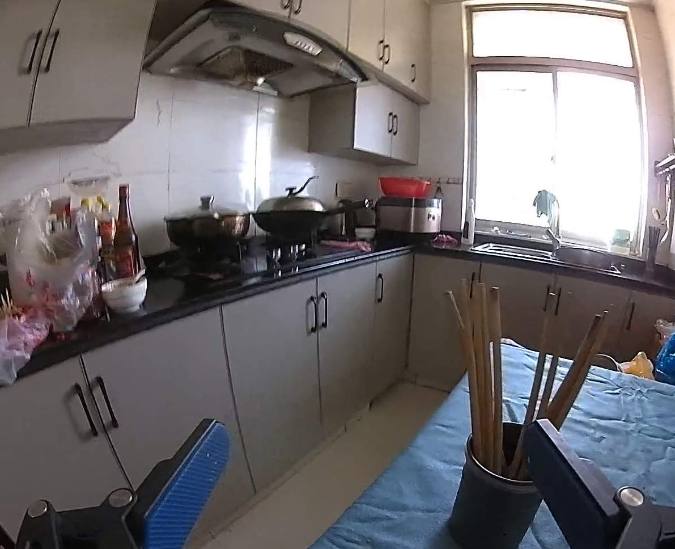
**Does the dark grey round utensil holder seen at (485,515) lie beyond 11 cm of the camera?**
Yep

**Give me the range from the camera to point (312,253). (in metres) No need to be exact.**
1.36 m

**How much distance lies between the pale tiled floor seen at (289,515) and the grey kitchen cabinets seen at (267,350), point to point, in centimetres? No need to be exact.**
57 cm

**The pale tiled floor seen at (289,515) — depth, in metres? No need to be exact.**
0.95 m

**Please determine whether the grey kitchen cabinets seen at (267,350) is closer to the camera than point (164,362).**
Nope

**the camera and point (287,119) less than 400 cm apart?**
Yep

